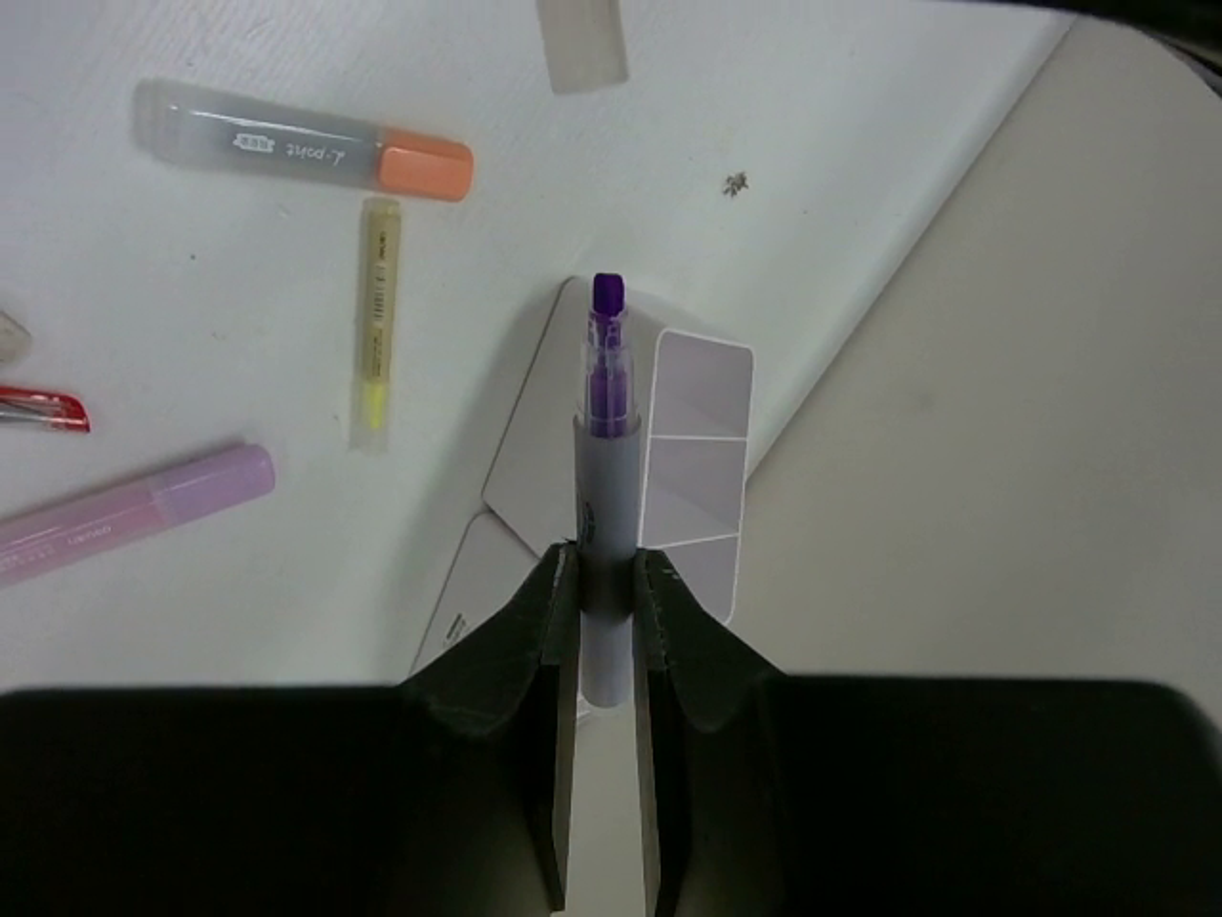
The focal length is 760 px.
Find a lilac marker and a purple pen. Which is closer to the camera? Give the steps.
Lilac marker: at (125, 514), depth ≈ 28.2 cm
Purple pen: at (608, 425), depth ≈ 11.7 cm
Depths: 11.7 < 28.2
Closer: purple pen
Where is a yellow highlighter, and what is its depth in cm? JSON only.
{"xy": [384, 220], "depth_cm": 30.0}
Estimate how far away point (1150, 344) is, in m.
0.545
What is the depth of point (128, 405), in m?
0.276
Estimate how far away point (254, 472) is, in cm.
31.0
